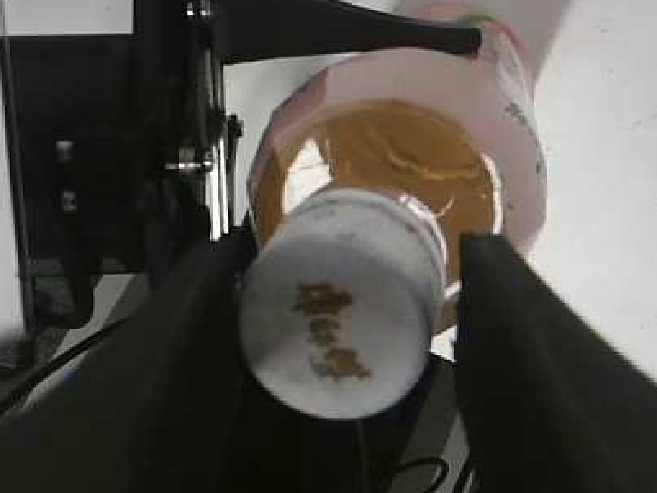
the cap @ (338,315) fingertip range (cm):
1
